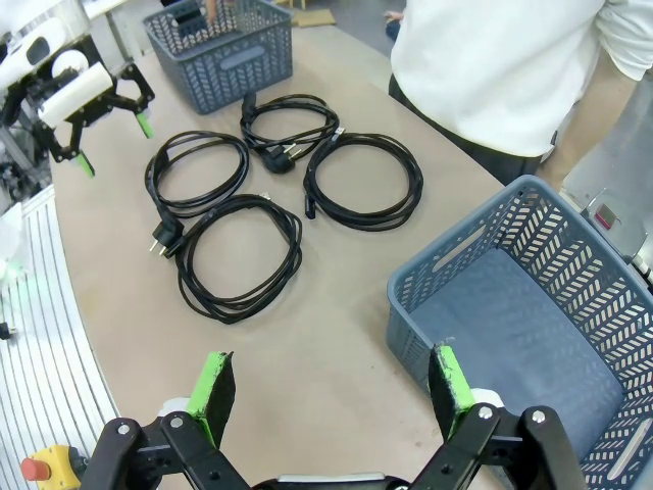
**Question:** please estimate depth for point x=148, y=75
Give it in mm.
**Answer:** Roughly 704 mm from the viewpoint.

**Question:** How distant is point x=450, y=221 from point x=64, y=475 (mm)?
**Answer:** I get 683 mm.

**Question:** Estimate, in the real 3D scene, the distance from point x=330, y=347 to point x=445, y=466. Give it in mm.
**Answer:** Looks like 327 mm.

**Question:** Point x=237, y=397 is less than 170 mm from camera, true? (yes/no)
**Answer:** No

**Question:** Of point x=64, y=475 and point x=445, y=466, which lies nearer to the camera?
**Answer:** Pretty sure it's point x=445, y=466.

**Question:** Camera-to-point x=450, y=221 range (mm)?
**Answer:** About 473 mm.

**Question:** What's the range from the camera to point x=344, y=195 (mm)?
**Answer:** About 499 mm.

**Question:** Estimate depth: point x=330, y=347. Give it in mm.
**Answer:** Point x=330, y=347 sits about 396 mm away.

